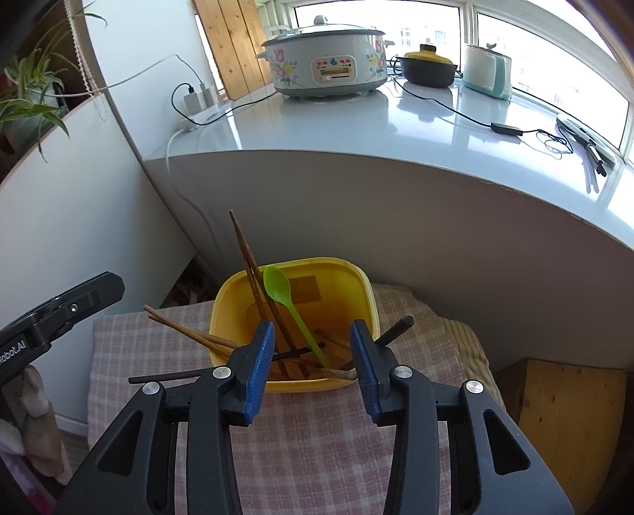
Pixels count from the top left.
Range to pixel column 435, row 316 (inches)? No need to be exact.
12
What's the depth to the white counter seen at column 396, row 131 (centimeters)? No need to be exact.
28
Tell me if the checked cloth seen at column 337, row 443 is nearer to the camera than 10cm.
No.
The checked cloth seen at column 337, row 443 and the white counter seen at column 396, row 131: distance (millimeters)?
399
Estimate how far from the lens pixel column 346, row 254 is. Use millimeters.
376
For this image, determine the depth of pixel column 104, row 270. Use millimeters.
385
